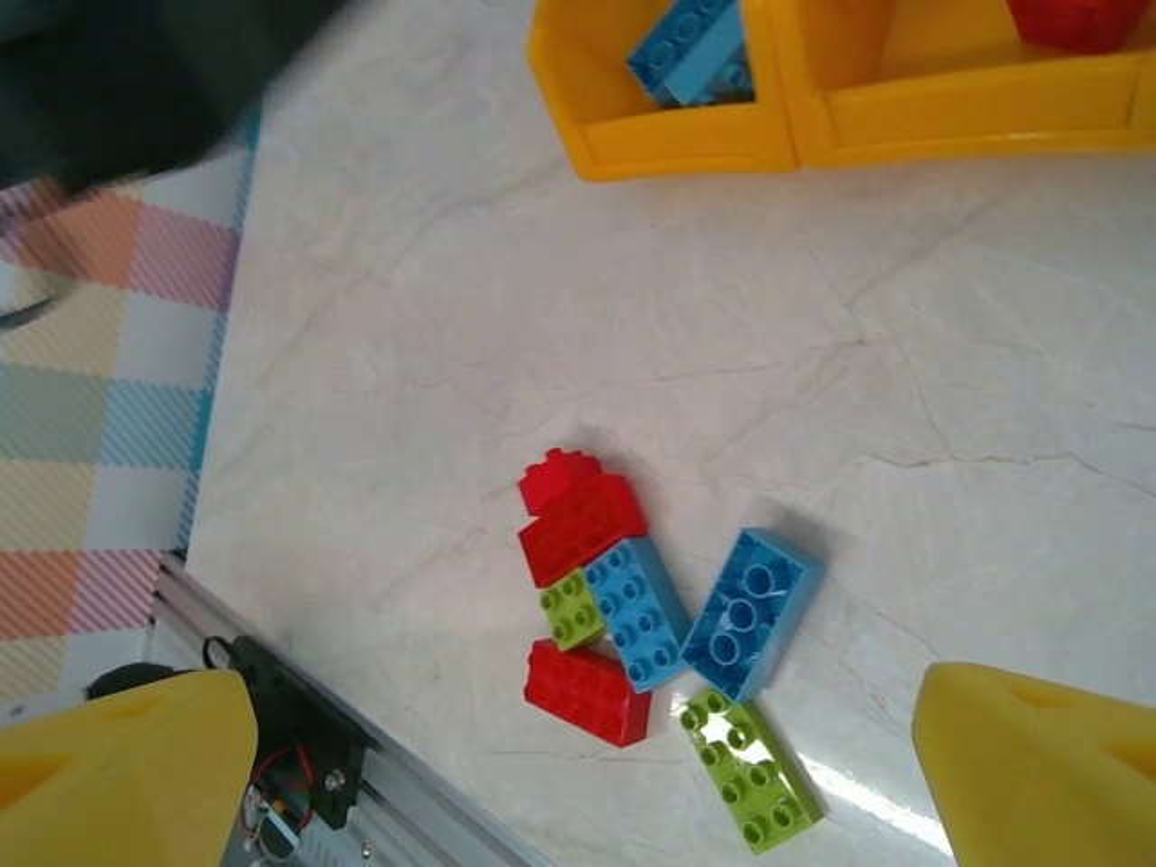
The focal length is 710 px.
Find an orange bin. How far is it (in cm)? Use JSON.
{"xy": [965, 100], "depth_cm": 22.8}
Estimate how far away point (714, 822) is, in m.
0.306
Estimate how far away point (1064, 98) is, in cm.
21.2
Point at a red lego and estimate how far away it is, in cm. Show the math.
Pixel: (580, 687)
Opposite edges: (530, 660), (648, 719)
Span in pixels = √((648 − 530)² + (719 − 660)²) = 132 px
Real span ≈ 6.6 cm
Distance = focal length × real span ÷ span in pixels = 710 × 6.6 ÷ 132 = 35.5 cm
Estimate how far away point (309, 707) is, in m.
0.509
